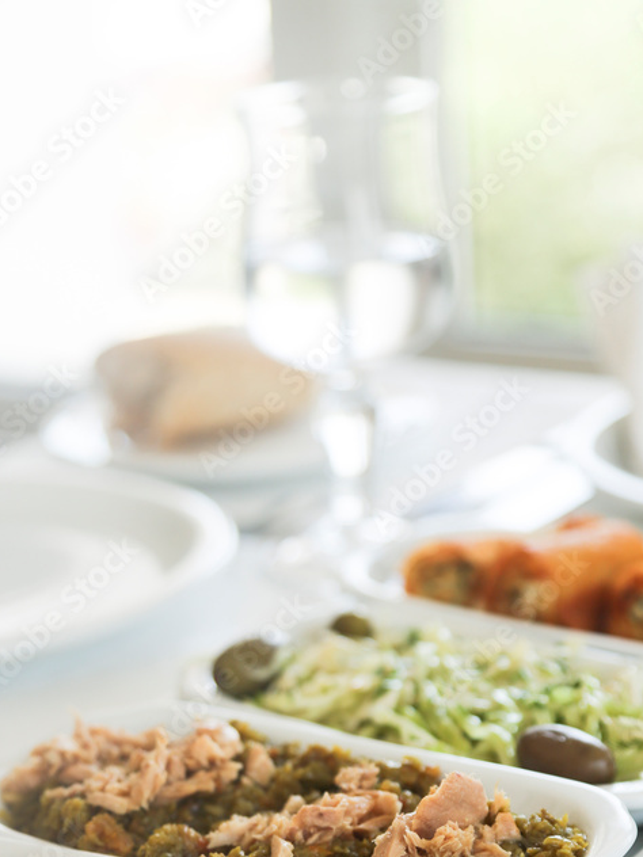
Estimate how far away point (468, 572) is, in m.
1.043
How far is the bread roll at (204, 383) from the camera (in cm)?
119.8
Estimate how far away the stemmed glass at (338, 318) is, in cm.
108.7
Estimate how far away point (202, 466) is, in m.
1.193
